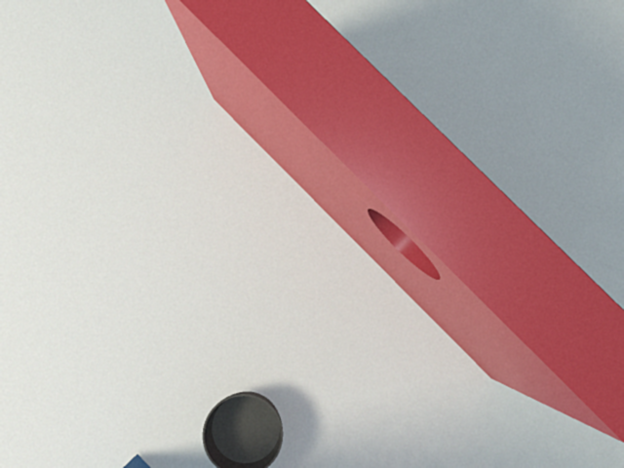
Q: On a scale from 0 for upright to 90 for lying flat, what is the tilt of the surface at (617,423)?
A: 90°
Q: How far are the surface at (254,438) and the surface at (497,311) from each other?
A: 6.7 inches
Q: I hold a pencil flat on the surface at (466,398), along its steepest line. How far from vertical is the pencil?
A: 90°
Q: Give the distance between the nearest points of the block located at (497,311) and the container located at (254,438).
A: 3.5 inches
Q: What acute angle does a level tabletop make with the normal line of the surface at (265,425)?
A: 90°
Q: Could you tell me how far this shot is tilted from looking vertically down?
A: 6°
